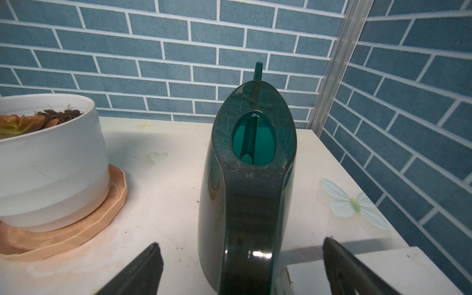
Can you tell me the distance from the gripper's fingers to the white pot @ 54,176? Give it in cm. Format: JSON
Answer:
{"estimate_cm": 19.7}
